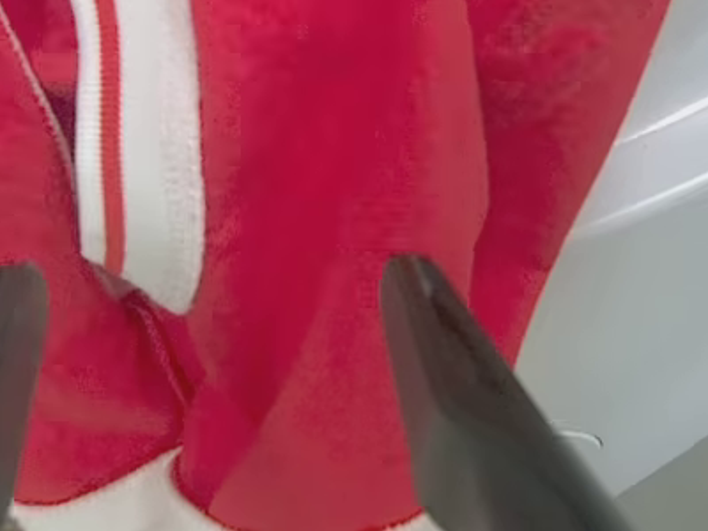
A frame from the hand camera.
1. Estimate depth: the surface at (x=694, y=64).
19.9 cm.
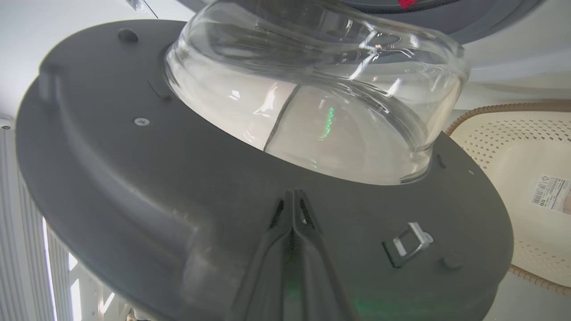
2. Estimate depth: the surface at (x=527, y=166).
34.3 cm.
